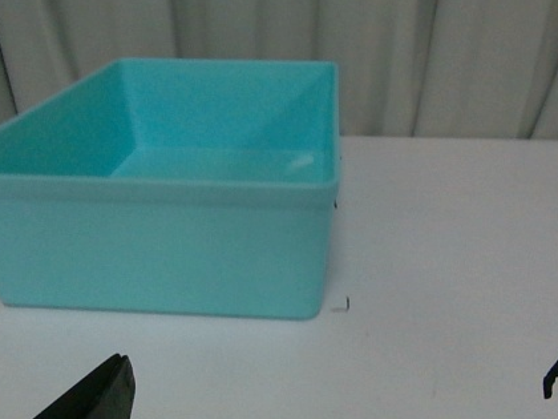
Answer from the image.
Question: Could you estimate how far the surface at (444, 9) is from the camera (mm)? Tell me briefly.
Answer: Seen from the camera, the surface at (444, 9) lies at a depth of 574 millimetres.

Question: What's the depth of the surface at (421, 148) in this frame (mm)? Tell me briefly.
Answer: From the viewpoint of this photo, the surface at (421, 148) is 663 millimetres away.

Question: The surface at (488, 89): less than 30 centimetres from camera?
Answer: No.

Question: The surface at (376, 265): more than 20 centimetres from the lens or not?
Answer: Yes.

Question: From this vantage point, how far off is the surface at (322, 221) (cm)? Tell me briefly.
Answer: The estimated depth of the surface at (322, 221) from the camera is 31.8 centimetres.

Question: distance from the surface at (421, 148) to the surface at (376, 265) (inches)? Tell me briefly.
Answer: The surface at (376, 265) lies at a distance from the surface at (421, 148) of about 11.0 inches.

